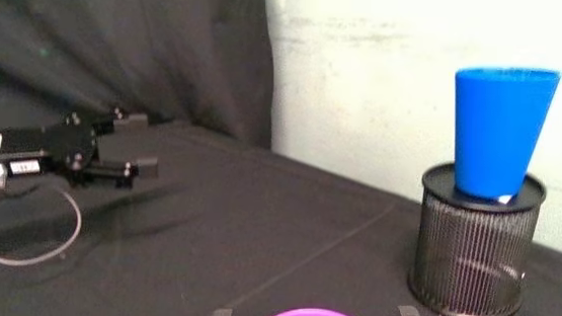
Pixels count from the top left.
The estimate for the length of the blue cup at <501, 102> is 9.3 cm.
